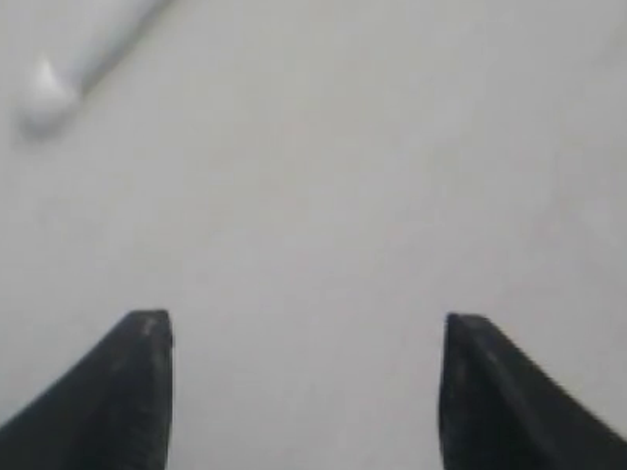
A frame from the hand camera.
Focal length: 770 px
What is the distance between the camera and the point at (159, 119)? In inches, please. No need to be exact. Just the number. 8
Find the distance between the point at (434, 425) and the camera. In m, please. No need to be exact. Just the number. 0.21
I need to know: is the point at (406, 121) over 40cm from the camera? no
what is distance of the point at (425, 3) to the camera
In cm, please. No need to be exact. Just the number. 17
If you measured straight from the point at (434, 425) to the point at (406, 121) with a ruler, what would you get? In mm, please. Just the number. 84
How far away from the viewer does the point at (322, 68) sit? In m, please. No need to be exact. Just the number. 0.19
